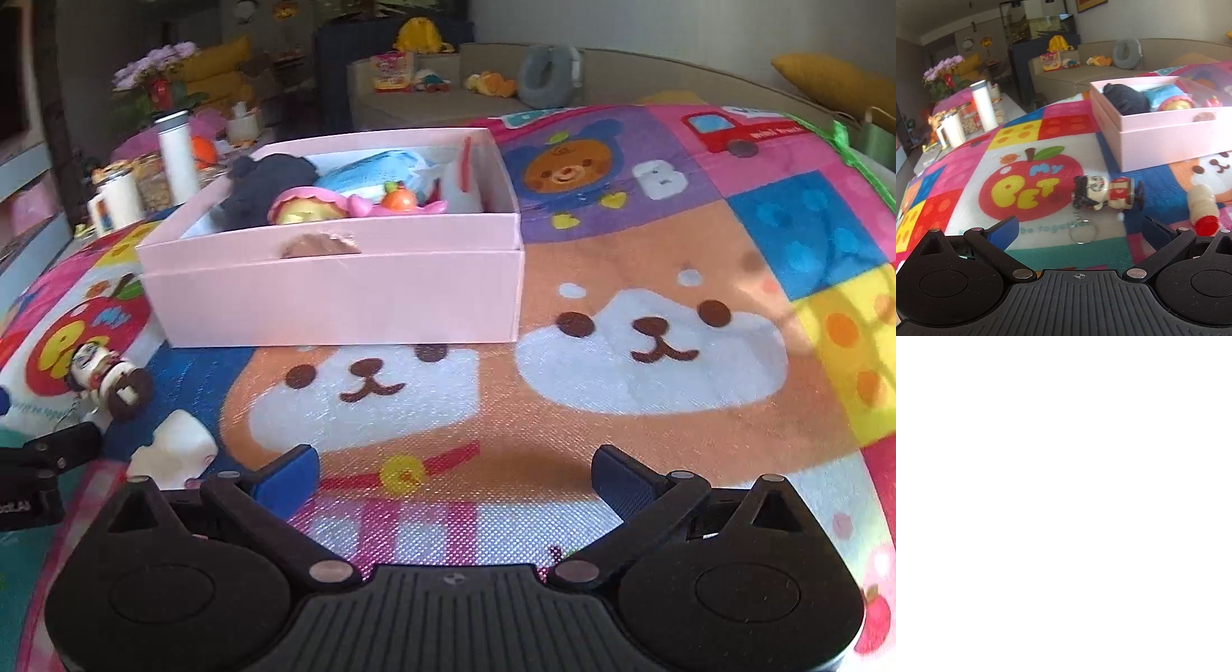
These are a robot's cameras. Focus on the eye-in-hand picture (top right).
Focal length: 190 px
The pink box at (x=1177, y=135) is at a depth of 7in.
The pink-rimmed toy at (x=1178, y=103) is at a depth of 8in.
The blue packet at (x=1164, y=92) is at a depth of 10in.
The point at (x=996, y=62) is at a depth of 146in.
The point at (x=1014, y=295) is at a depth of 2in.
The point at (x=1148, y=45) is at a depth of 46in.
